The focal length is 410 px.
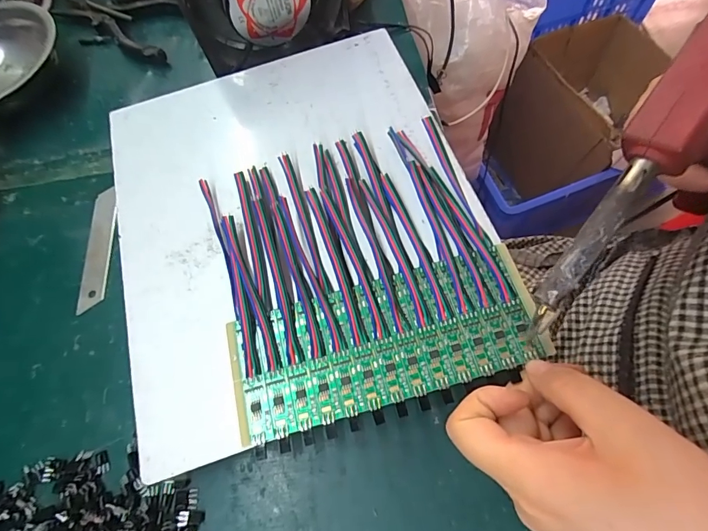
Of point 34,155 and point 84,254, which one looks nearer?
point 84,254

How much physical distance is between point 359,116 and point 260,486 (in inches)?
9.37

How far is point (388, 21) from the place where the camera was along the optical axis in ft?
1.16

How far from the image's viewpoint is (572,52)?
1.04 metres

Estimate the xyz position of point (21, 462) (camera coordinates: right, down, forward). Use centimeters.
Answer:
(-19.6, 11.6, 25.0)

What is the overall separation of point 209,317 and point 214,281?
21 millimetres

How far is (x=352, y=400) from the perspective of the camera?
0.704 ft

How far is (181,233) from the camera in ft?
0.85

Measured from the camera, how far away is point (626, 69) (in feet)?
3.68

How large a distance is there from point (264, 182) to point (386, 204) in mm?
81

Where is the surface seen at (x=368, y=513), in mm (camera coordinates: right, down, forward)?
(8, 131, 225)

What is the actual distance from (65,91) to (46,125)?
1.59 inches

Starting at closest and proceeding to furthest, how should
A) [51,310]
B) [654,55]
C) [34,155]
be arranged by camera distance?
[51,310], [34,155], [654,55]

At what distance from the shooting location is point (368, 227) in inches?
9.69

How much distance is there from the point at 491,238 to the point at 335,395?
4.90 inches

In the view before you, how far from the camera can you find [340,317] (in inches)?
9.08

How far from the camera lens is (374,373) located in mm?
218

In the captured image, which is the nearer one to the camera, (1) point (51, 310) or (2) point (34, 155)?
(1) point (51, 310)

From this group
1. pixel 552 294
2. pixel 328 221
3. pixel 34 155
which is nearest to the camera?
pixel 552 294

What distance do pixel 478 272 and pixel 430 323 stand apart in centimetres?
4.1

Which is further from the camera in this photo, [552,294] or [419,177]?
[419,177]

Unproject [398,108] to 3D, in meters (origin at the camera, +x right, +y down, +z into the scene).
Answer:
(0.031, -0.110, 0.280)

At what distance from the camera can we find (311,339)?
0.746ft
